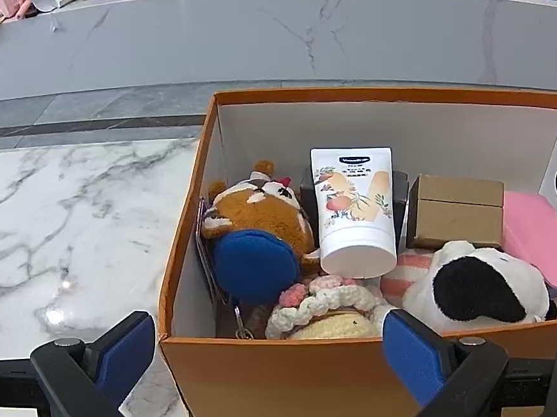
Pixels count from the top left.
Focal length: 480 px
Query: If this photo were flipped left-to-right, on which side would the black-and-white plush at x=480, y=290 appear, right or left?
Result: left
Query: Which of the white tube or the black-and-white plush at x=480, y=290 leaves more empty space between itself and the bottom of the image?
Result: the white tube
Query: If the image is rotated 180 degrees, which side of the white tube does the black-and-white plush at x=480, y=290 end up on: left or right?
Result: left
Query: In which direction, leftward or rightward from the camera, would a sideways sweep of the brown plush at x=262, y=207 bring it into contact with the pink wallet?
Result: rightward
Query: Using top-left origin pixel coordinates, which of the white tube or the black-and-white plush at x=480, y=290 has the maximum vertical coordinate?
Result: the black-and-white plush
